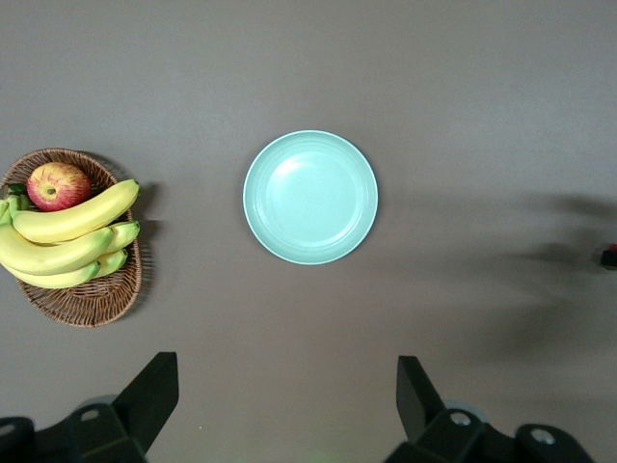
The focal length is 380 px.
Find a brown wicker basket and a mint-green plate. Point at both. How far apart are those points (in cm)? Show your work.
Brown wicker basket: at (91, 304), depth ≈ 60.3 cm
Mint-green plate: at (309, 183), depth ≈ 56.6 cm
Difference across the image ≈ 40.3 cm
Depth difference = 60.3 - 56.6 = 3.7 cm
Distance = sqrt(difference across the image^2 + depth difference^2) = sqrt(40.3^2 + 3.7^2) = 40.5 cm
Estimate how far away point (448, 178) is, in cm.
56.8
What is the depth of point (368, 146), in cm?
56.0
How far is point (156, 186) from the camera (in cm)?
57.7
